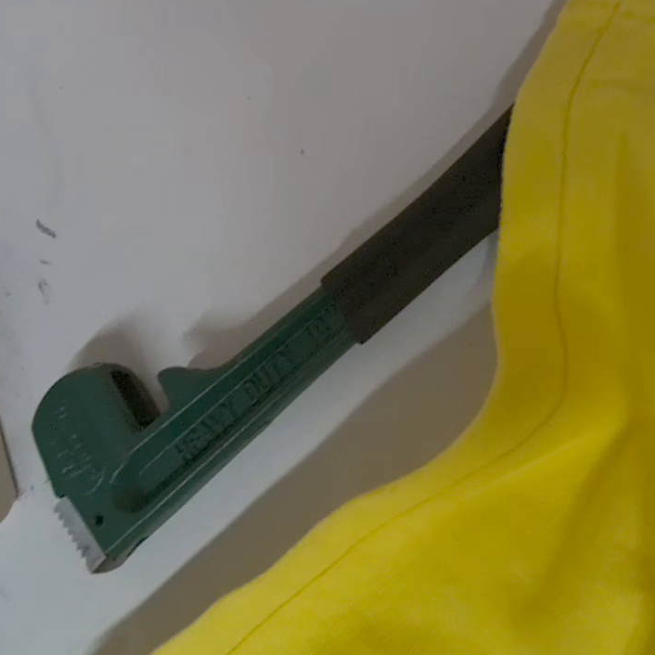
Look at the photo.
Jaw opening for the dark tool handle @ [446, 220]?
Approximately 2.1 centimeters.
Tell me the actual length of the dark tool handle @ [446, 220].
Approximately 6.2 centimeters.
